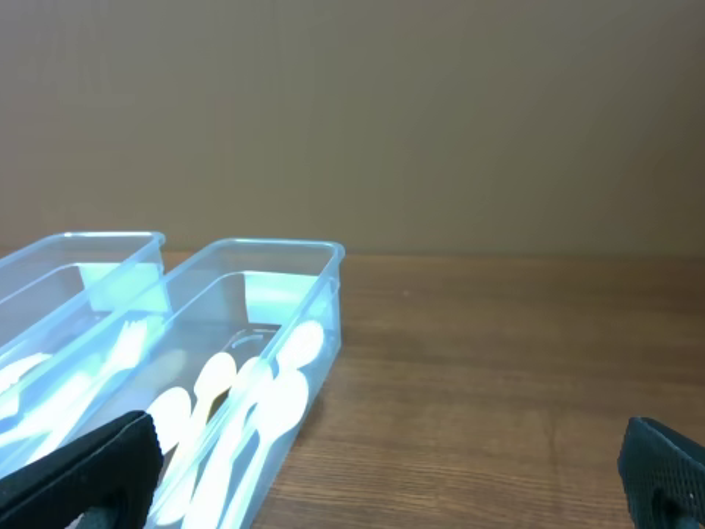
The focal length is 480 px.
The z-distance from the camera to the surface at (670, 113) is 0.496 metres.
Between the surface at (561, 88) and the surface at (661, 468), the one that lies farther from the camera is the surface at (561, 88).
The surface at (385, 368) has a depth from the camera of 0.420 metres.
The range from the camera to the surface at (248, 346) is 0.464 metres.
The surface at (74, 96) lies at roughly 0.641 metres from the camera.
